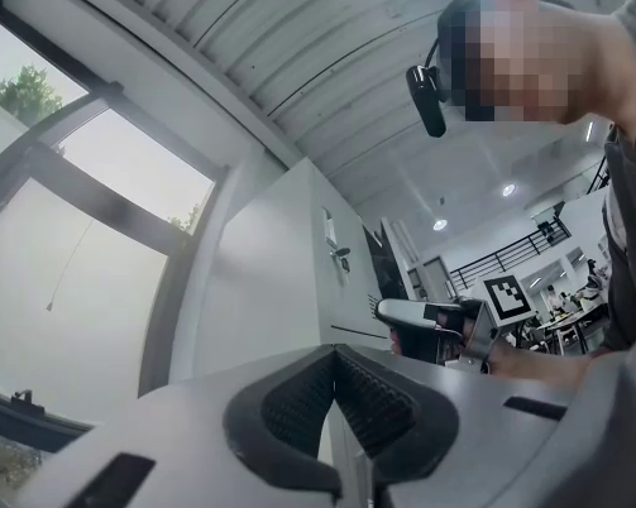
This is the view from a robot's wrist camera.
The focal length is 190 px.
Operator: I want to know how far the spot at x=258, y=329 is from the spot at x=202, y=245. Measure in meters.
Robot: around 0.646 meters
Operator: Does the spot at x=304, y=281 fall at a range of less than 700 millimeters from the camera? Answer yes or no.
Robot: yes
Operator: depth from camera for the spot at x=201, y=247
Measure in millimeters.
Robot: around 794 millimeters
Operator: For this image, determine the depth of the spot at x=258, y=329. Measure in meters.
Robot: around 0.317 meters
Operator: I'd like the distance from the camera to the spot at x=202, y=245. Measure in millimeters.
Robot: around 790 millimeters
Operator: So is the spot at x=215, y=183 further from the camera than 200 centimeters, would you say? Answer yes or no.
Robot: no
